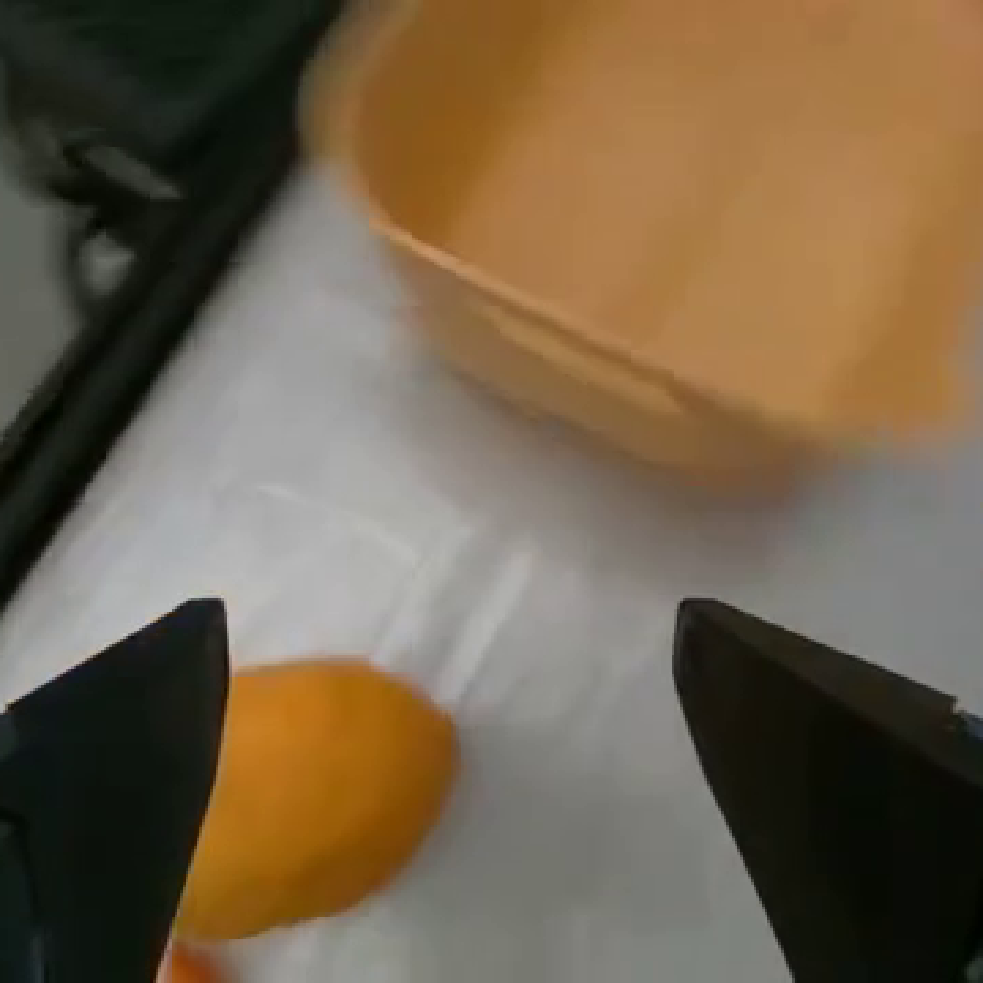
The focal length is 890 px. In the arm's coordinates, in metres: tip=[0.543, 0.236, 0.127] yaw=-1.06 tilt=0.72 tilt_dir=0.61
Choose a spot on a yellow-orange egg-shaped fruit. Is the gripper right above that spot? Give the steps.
Yellow-orange egg-shaped fruit: pixel (318, 804)
Spot straight below the gripper: (461, 731)
Gap right in the picture ~ -0.027 m
Gap up in the picture ~ -0.015 m
Picture right, in the arm's axes = (cos(yaw), sin(yaw)) = (cos(-1.06), sin(-1.06)) = (0.489, -0.872)
Picture up, in the arm's axes = (-sin(yaw), cos(yaw)) = (0.872, 0.489)
Move = gap right * picture right + gap up * picture up = -0.027 * (0.489, -0.872) + (-0.015) * (0.872, 0.489) = (-0.026, 0.016) m
Goal = tip + move = (0.543, 0.236) + (-0.026, 0.016) = (0.517, 0.252) m
Length of the move = sqrt((-0.026)**2 + 0.016**2) = 0.031 m
Lined up (within 0.02 m)? 0.031 >= 0.02, so no
